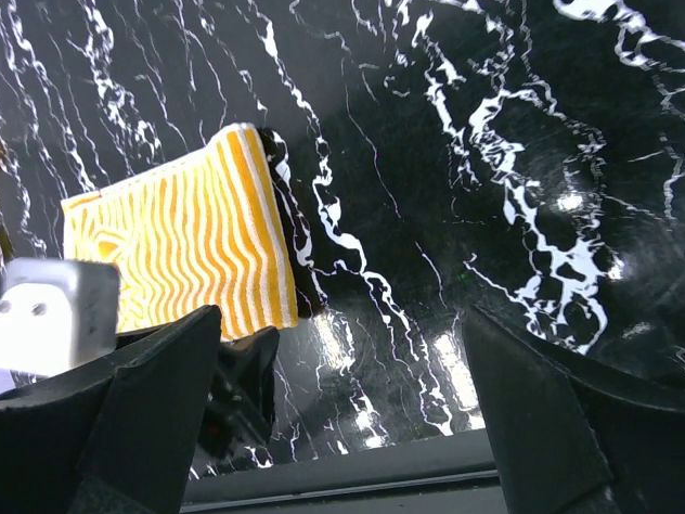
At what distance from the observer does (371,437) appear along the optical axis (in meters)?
0.366

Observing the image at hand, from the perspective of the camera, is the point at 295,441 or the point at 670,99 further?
the point at 295,441

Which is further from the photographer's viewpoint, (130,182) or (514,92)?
(130,182)

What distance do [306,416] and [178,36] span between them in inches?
15.35

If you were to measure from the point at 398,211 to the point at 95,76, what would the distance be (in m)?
0.407

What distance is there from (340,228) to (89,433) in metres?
0.287

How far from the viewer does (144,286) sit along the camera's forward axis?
45.3 cm

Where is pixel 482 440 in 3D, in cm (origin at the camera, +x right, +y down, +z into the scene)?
(10.7, 14.0, 31.8)

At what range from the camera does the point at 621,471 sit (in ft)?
0.213

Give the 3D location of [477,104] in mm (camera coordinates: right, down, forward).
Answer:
(91, -103, 286)

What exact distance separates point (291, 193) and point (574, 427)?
32.1 cm

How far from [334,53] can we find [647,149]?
0.227 m

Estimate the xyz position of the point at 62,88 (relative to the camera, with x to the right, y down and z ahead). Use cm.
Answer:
(-34.9, -21.0, 52.8)

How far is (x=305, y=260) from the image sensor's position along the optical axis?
376 mm

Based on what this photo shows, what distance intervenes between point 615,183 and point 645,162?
0.019 meters

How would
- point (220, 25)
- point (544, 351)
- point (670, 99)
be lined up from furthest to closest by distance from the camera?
point (220, 25) → point (670, 99) → point (544, 351)

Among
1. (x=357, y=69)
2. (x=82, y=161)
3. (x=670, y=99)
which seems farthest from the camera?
(x=82, y=161)

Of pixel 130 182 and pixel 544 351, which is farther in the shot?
pixel 130 182

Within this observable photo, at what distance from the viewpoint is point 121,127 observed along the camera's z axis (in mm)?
479

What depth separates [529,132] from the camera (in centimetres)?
27.2

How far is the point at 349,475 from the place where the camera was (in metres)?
0.388

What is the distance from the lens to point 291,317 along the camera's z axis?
1.191 ft

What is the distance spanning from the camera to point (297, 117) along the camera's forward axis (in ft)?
1.180
